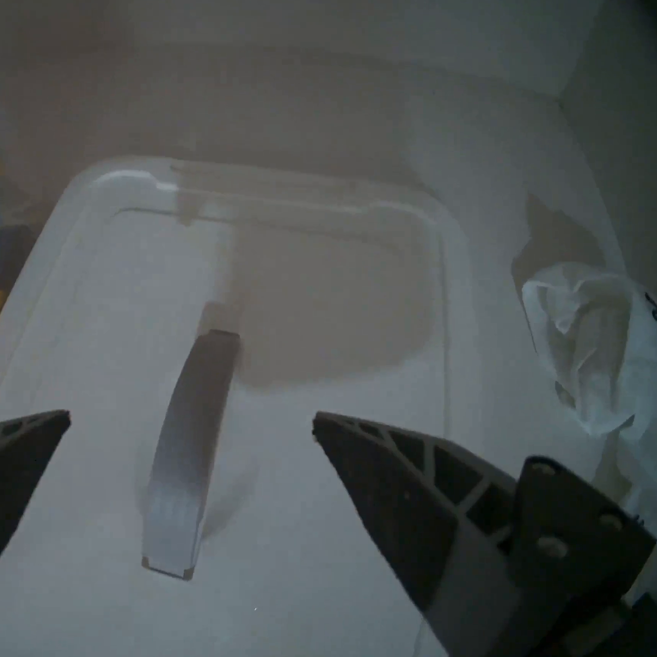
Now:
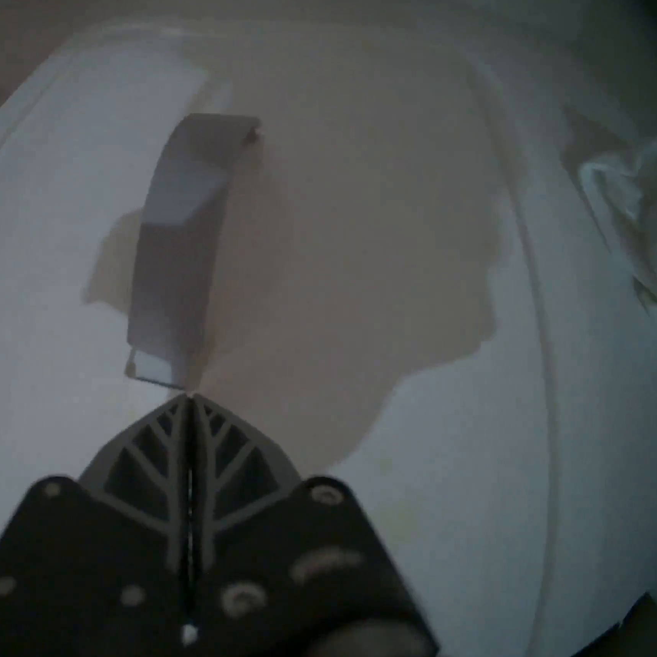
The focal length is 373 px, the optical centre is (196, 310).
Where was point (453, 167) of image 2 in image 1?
[409, 296]
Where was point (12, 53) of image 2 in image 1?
[36, 148]
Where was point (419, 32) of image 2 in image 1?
[398, 129]
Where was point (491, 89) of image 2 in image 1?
[456, 197]
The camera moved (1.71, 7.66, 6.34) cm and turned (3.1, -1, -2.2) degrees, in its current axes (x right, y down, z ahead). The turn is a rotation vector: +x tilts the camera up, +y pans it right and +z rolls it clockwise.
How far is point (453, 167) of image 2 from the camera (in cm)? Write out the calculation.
In image 1: (409, 296)
Lens distortion: too large to triangulate
Depth by eye ≈ 16.2 cm
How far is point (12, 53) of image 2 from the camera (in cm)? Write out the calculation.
In image 1: (36, 148)
Lens distortion: too large to triangulate
Depth by eye ≈ 27.9 cm
